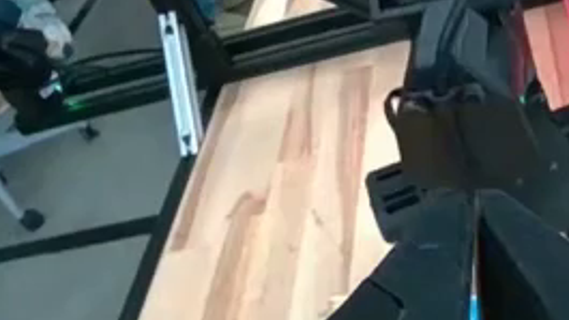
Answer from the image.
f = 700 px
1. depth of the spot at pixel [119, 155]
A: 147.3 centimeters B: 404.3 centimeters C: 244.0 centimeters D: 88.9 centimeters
C
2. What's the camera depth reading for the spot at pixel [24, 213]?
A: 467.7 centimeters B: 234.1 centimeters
B
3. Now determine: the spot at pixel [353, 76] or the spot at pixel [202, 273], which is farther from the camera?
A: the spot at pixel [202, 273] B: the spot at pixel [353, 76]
B
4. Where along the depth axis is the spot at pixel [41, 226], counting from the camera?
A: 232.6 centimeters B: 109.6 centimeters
A
